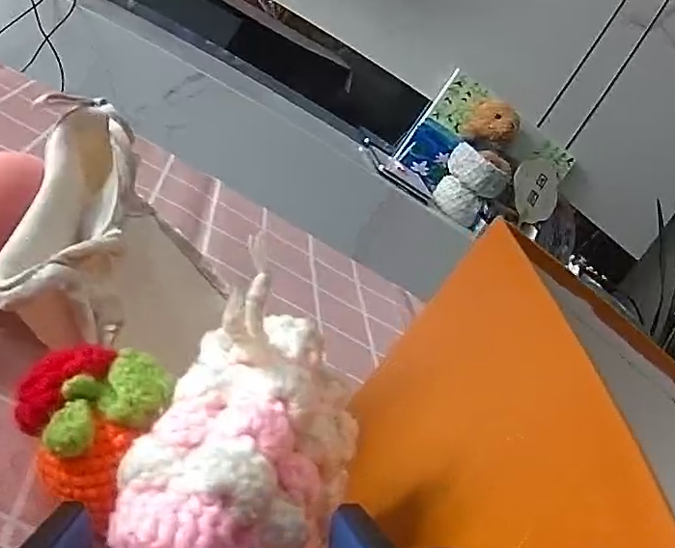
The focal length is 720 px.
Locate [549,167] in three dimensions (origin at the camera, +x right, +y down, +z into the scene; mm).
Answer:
(541, -273, 1767)

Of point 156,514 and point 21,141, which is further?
point 21,141

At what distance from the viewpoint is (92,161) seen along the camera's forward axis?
0.818ft

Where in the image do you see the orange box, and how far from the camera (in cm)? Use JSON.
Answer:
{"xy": [505, 429], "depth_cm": 19.0}

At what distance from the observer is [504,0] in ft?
5.358

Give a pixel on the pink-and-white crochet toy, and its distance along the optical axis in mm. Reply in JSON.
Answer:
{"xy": [241, 507], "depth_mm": 143}

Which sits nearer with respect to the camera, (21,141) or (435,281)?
(21,141)

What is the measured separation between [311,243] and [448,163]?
4.013ft

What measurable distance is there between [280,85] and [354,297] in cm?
128.0

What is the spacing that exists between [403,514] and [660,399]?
0.180 meters

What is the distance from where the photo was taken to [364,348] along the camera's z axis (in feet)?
1.372

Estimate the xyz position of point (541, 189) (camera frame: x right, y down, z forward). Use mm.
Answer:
(511, -214, 1752)

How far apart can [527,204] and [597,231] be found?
291 mm

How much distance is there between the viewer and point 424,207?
156.2cm

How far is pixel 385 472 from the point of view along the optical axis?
0.244 m

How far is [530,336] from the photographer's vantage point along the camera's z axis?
0.684 feet

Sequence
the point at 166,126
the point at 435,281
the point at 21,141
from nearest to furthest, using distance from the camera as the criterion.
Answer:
the point at 21,141, the point at 166,126, the point at 435,281

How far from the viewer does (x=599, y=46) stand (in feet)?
5.537

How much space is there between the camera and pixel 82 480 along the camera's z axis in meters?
0.168
